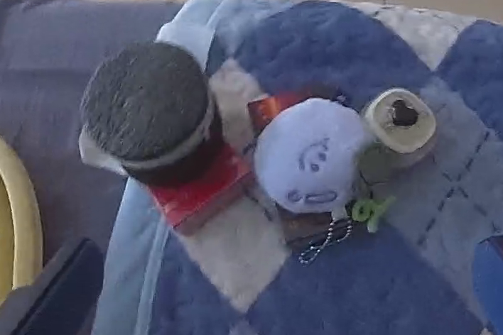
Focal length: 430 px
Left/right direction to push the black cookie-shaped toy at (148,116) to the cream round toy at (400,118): right.
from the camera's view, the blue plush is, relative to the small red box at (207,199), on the right.
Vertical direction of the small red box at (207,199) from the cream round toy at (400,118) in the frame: down
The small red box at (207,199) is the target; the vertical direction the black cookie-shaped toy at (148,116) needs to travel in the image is down.
